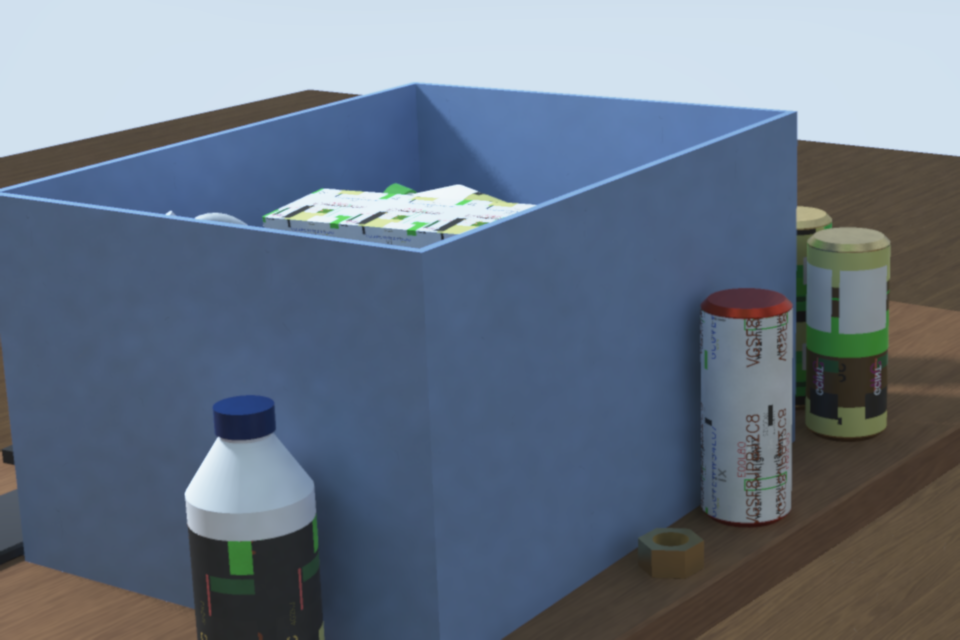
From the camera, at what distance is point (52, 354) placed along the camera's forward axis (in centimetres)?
108.4

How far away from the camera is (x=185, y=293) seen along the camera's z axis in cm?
101.3

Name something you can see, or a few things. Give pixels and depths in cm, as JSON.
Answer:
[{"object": "can", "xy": [746, 406], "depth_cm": 112.6}]

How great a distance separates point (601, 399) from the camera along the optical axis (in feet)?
3.521

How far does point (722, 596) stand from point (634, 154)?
13.32 inches

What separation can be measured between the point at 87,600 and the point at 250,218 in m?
0.291

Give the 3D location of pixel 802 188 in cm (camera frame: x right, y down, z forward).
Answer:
(91.4, -37.3, 554.2)

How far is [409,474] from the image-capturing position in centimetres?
95.6

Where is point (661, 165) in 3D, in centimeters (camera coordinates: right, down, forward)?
(10.2, -8.6, 109.5)

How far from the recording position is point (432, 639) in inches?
38.36

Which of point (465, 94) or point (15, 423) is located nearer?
point (15, 423)

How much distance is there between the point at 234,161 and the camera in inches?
48.88

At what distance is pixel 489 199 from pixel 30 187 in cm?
29.3

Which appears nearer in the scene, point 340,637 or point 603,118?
point 340,637

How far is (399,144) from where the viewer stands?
1.383 m

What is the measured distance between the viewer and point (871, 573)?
116.96 inches

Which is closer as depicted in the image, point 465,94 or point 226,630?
point 226,630

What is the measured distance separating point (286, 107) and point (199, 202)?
600.2 centimetres
